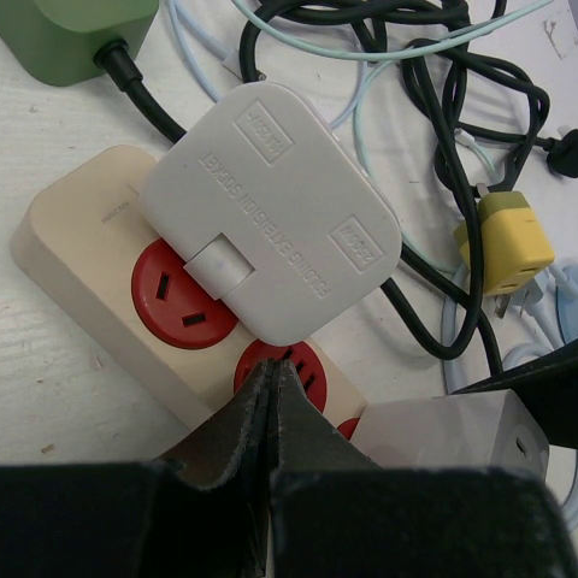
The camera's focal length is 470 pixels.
Query: If I nudge the strip closer to the yellow plug, which way does it travel in the photo, right or left?
[1] left
[2] right
Result: [2]
Query: If a depth image from this camera shows near things brighter, would the strip appear darker than the yellow plug?
[1] no
[2] yes
Result: [1]
Query: Pushing the strip in a straight line until it touches the yellow plug: which way does the strip travel in the camera's view, right or left?
[1] right
[2] left
Result: [1]
